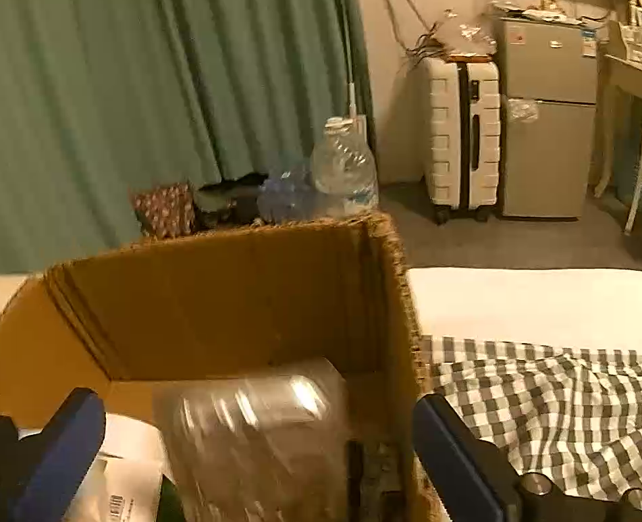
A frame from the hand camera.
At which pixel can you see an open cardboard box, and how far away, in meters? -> (233,299), 0.29 m
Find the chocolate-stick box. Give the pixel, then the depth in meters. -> chocolate-stick box not visible
